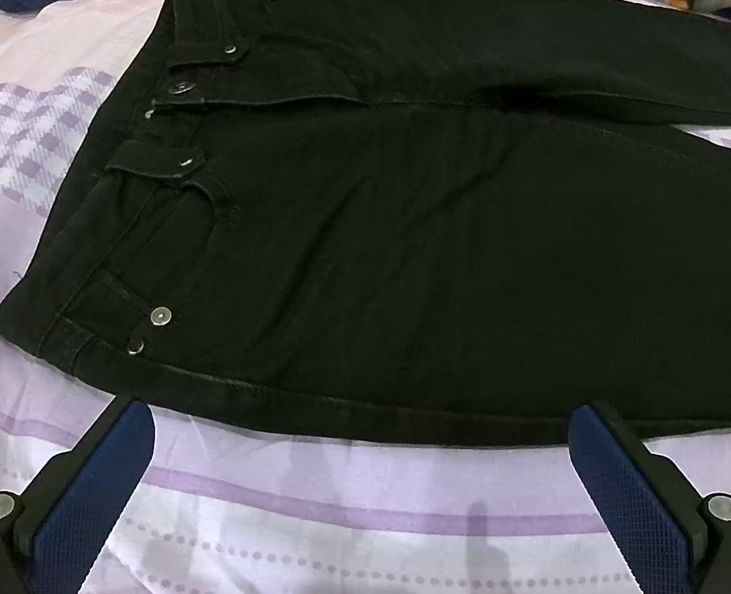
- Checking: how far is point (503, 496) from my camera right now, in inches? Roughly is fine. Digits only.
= 7
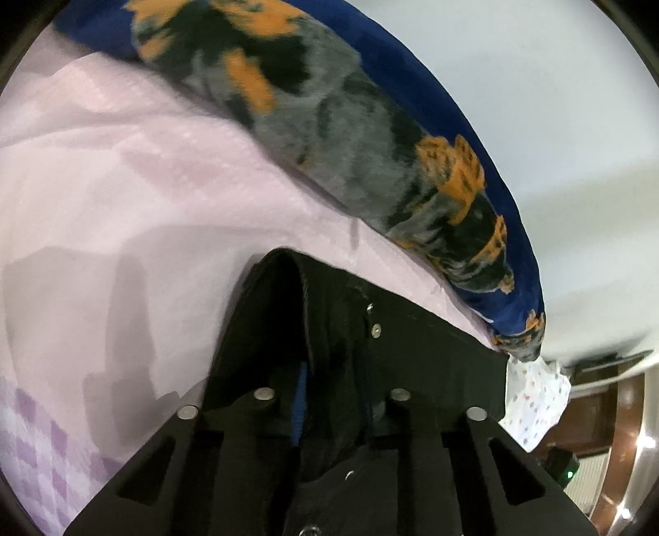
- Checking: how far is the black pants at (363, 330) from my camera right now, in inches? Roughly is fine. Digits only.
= 6
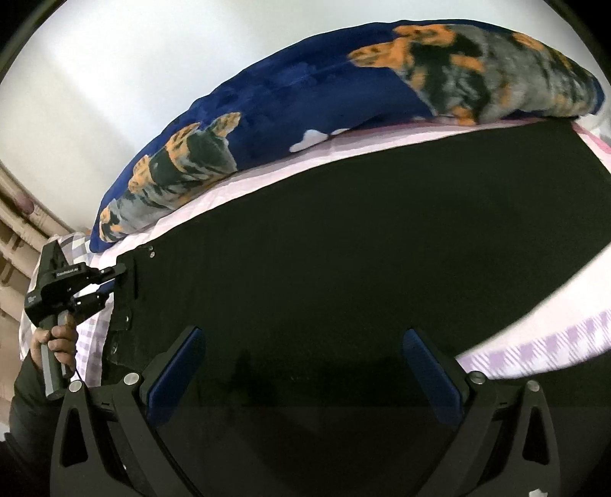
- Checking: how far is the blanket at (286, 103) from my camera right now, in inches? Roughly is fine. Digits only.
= 8
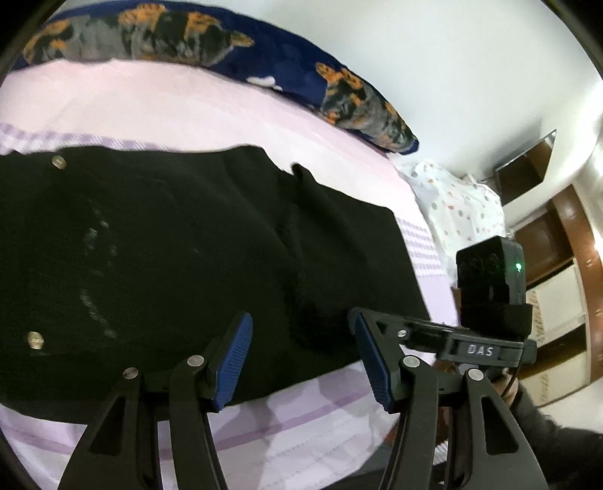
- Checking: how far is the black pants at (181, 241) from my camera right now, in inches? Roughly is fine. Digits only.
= 6
